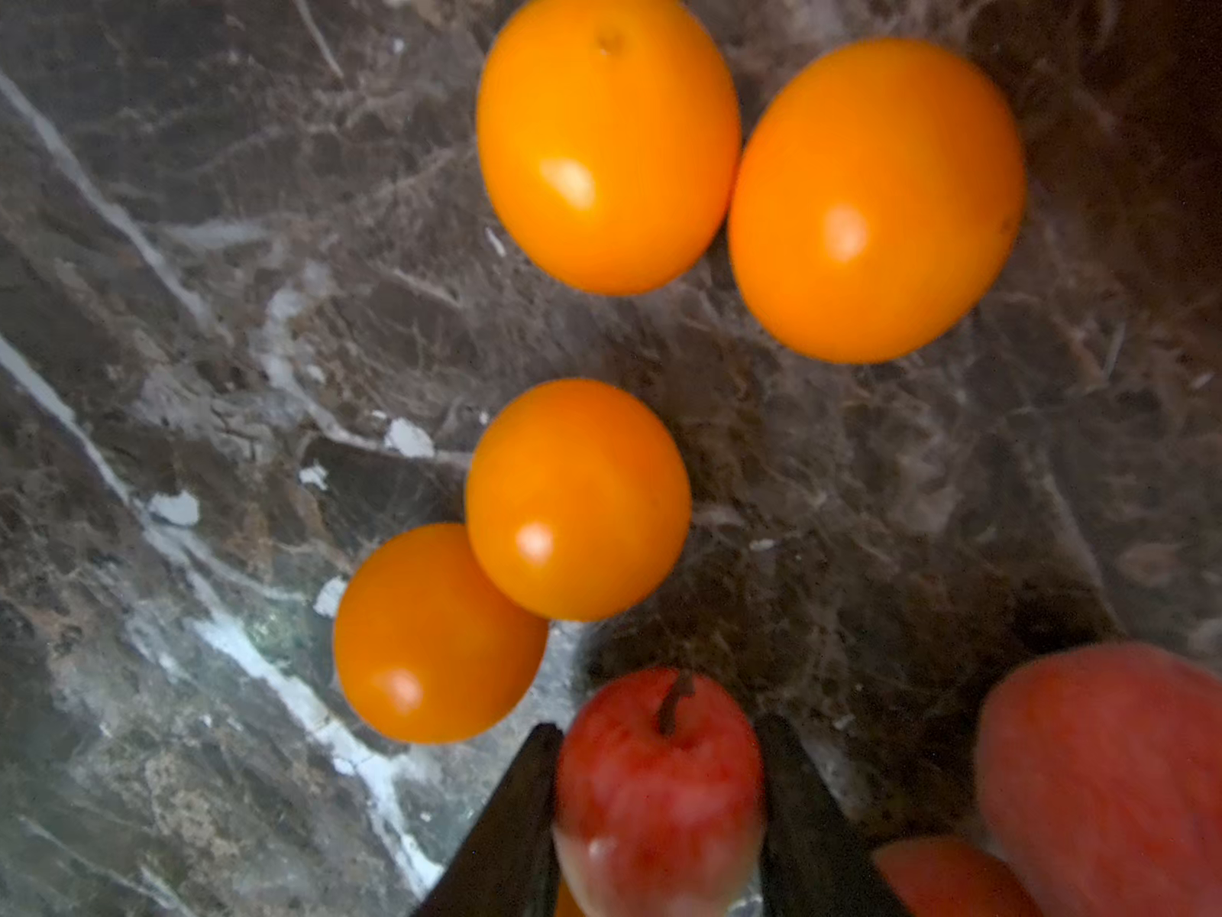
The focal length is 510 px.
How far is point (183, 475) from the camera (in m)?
0.11
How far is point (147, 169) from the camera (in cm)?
9.4
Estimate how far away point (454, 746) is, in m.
0.11
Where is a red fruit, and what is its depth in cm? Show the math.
Position in the image: (657, 786)
Opposite edges: (556, 791), (764, 791)
Span in the image = 764 − 556 = 208 px
Physical span ≈ 3.1 cm
Depth = focal length × physical span / span in the image = 510 × 3.1 / 208 = 7.6 cm
